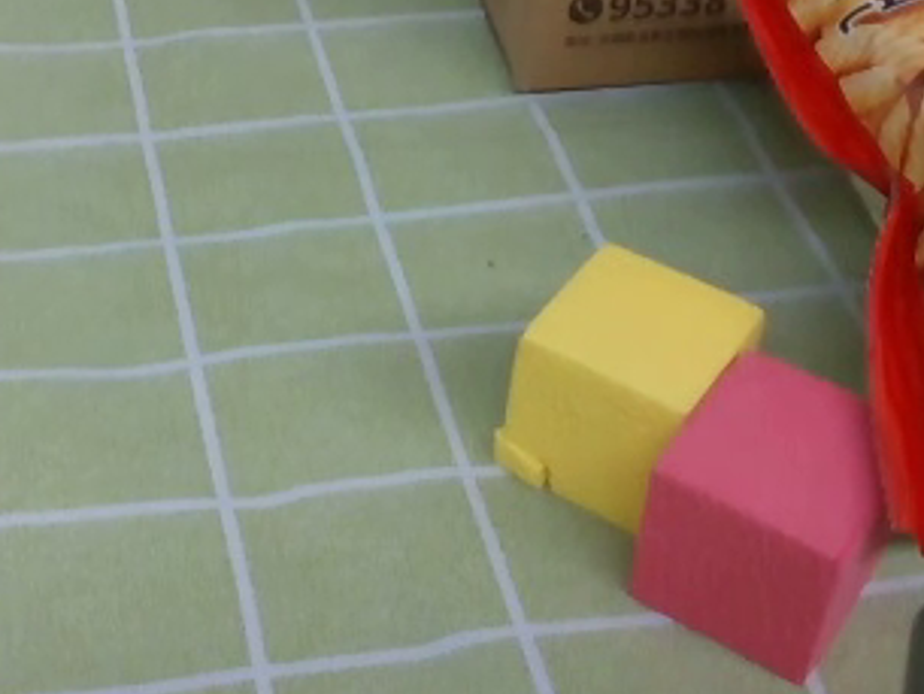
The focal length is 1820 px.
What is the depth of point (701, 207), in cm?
44.0
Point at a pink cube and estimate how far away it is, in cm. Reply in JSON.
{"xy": [761, 528], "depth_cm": 31.8}
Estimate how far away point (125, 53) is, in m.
0.482
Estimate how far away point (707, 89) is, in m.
0.477
